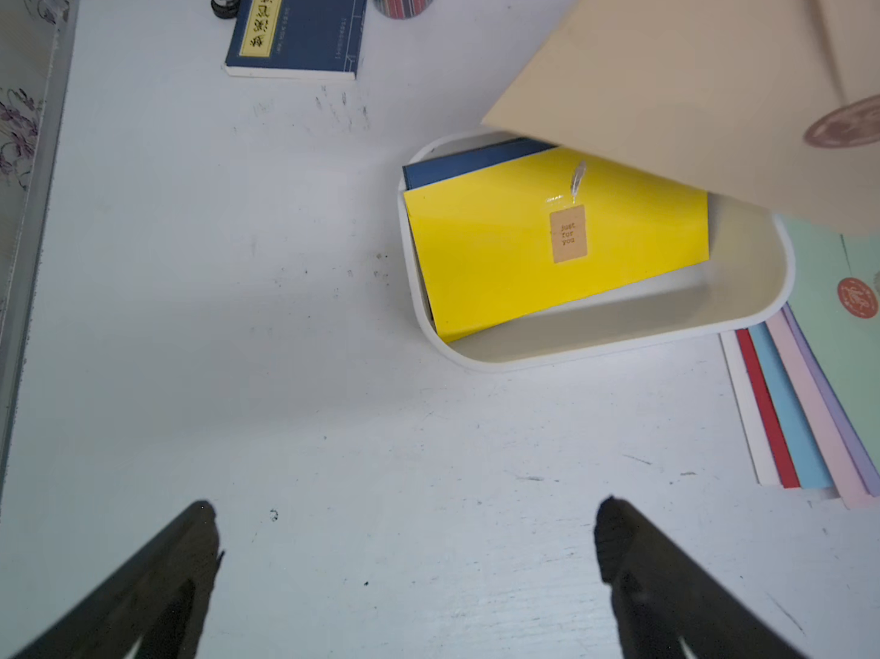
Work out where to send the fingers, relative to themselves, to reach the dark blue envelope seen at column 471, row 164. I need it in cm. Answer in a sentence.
The end effector reaches the dark blue envelope seen at column 471, row 164 with its fingertips after moving 3.6 centimetres to the right, 3.7 centimetres up and 21.3 centimetres forward.
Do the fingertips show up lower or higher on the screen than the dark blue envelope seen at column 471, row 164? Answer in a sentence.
The fingertips are lower in the camera image.
